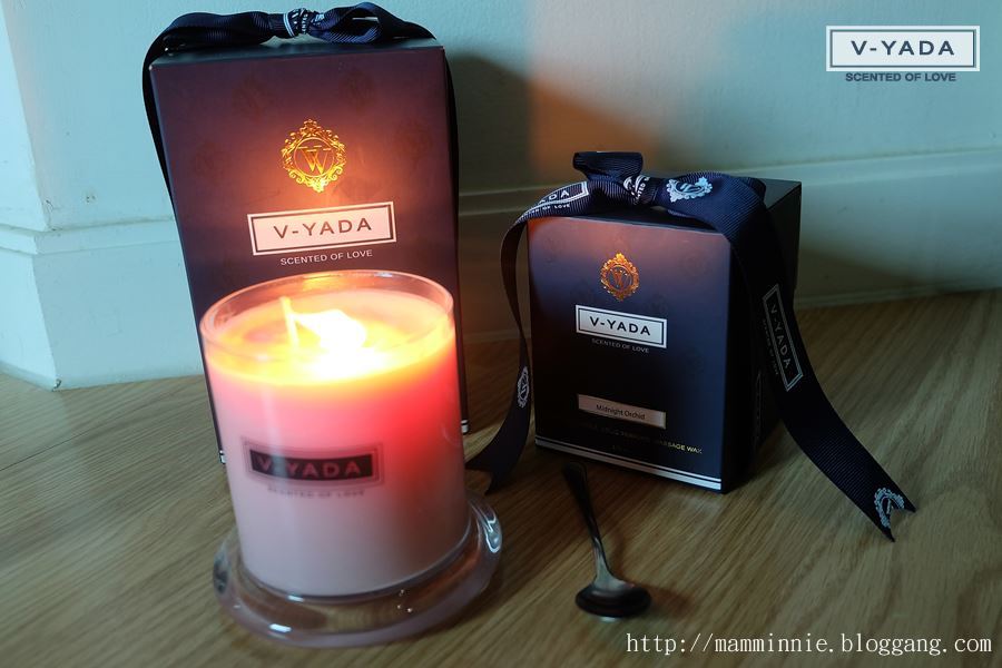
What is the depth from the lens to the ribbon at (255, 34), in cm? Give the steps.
Edge pixels: (162, 177), (428, 30)
Real span parallel to the image plane ~ 13.8 cm
Apparent span = sqrt((428 - 162)**2 + (177 - 30)**2) = 304 px
Focal length ~ 920 px
Depth = focal length * real span / apparent span = 920 * 13.8 / 304 = 41.8 cm
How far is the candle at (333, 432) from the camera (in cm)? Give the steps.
Edge pixels: (339, 270), (337, 596)
Real span parallel to the image plane ~ 11.7 cm
Apparent span = sqrt((339 - 337)**2 + (596 - 270)**2) = 326 px
Depth = focal length * real span / apparent span = 920 * 11.7 / 326 = 33.0 cm
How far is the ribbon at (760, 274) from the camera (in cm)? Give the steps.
Edge pixels: (468, 465), (881, 467)
Real span parallel to the image plane ~ 16.7 cm
Apparent span = sqrt((881 - 468)**2 + (467 - 465)**2) = 413 px
Depth = focal length * real span / apparent span = 920 * 16.7 / 413 = 37.2 cm
